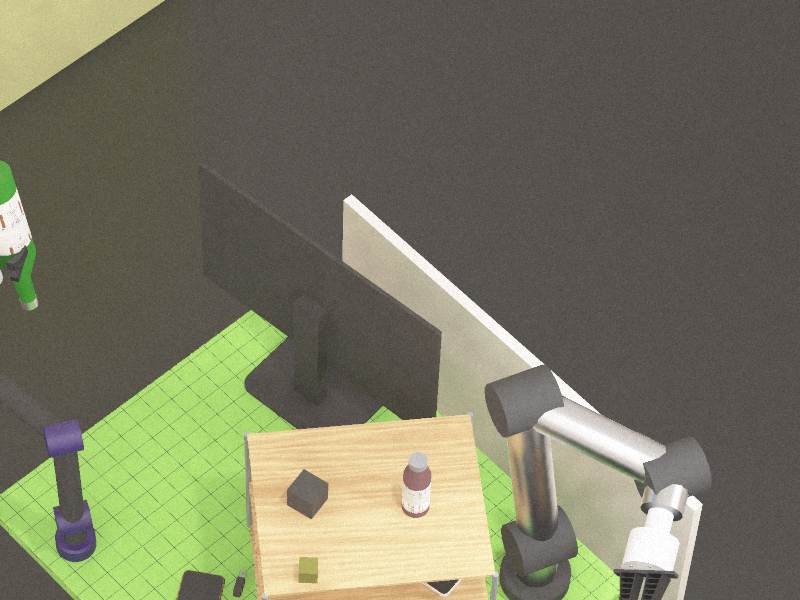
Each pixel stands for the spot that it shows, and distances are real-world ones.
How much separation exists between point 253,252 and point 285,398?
1.011ft

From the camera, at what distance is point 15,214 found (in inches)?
210.20

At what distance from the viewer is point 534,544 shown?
5.199 m

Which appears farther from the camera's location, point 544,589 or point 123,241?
point 123,241

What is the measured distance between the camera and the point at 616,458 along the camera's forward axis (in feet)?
16.579

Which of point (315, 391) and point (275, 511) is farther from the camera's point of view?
point (315, 391)

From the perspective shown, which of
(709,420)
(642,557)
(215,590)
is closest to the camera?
(642,557)

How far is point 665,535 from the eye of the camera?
5.009 metres

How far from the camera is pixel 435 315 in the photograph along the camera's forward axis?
5.651 m

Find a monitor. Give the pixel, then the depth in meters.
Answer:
(320, 316), 5.314 meters

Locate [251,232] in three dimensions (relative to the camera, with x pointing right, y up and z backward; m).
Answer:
(-0.251, 0.114, -5.329)

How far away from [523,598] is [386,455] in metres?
0.371

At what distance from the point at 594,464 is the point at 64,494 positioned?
94.4cm

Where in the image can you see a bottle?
[416, 486]

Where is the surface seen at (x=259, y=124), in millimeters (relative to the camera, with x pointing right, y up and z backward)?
(-312, 389, -6994)

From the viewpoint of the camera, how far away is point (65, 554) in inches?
210.01

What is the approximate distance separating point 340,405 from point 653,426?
1.213m

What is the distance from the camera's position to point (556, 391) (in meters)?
5.030

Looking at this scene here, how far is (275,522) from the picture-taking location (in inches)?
199.51
